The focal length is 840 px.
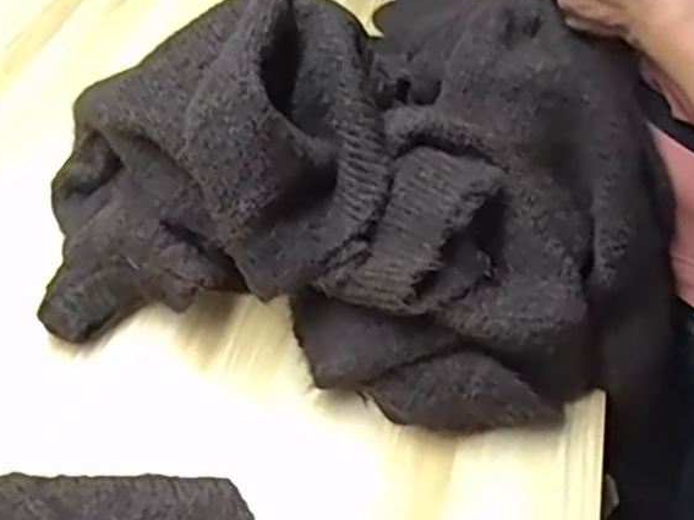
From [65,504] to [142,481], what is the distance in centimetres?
5.0

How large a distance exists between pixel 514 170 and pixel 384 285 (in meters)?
0.13

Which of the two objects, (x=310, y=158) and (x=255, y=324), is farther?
(x=255, y=324)

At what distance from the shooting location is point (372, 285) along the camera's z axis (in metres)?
0.59

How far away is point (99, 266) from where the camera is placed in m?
0.66

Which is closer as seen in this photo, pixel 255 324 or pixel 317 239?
pixel 317 239

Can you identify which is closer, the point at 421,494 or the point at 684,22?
the point at 684,22

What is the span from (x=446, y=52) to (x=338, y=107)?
13.6cm

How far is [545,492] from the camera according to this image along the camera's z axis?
64.7 centimetres

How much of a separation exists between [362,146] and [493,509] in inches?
11.79

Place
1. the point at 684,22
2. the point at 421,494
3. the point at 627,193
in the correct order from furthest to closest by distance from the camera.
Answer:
the point at 421,494, the point at 627,193, the point at 684,22

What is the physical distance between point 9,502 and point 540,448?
384mm

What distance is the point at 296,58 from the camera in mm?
623

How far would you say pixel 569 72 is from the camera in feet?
2.06

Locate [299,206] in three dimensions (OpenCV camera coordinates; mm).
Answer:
(-34, -38, 590)

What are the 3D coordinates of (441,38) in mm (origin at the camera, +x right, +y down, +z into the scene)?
(80, -188, 704)

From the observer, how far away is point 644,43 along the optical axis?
1.948 feet

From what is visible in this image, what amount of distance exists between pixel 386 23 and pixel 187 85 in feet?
1.36

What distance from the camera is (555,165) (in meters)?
0.65

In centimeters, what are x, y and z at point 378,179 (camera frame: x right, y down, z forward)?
(2.3, -5.9, 61.0)

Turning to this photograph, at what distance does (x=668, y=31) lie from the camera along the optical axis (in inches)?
22.78

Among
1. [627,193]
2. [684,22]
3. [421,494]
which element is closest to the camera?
[684,22]

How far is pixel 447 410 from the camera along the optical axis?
0.61 meters
